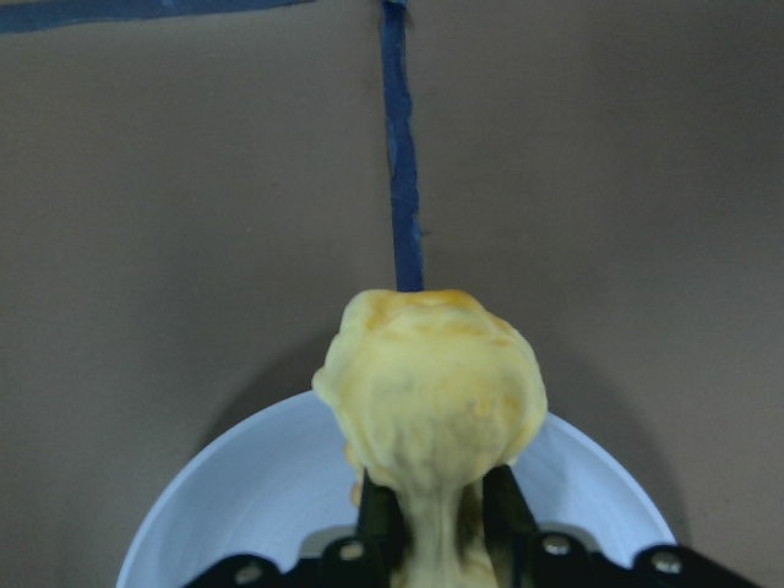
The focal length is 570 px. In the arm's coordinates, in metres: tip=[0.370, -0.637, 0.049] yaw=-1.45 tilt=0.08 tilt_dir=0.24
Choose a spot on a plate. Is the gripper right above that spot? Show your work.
Plate: pixel (271, 483)
Going straight down, the gripper lands at: (437, 503)
Offset right in the picture ≈ -0.058 m
Offset up in the picture ≈ -0.009 m (as if seen from straight overhead; perspective puts the point's pixel above the landing spot)
Picture right, in the arm's axes = (cos(yaw), sin(yaw)) = (cos(-1.45), sin(-1.45)) = (0.121, -0.993)
Picture up, in the arm's axes = (-sin(yaw), cos(yaw)) = (0.993, 0.121)
Move = offset right · picture right + offset up · picture up = -0.058 · (0.121, -0.993) + (-0.009) · (0.993, 0.121) = (-0.016, 0.057) m
Goal = tip + move = (0.370, -0.637) + (-0.016, 0.057) = (0.354, -0.580) m
Distance to move = √((-0.016)² + 0.057²) = 0.059 m
Lined up (within 0.02 m)? 0.059 ≥ 0.02, so no
